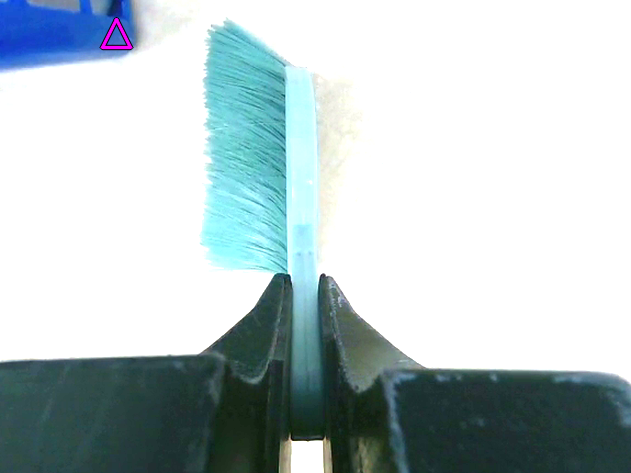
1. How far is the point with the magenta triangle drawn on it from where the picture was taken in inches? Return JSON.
{"answer_in": 7.4}
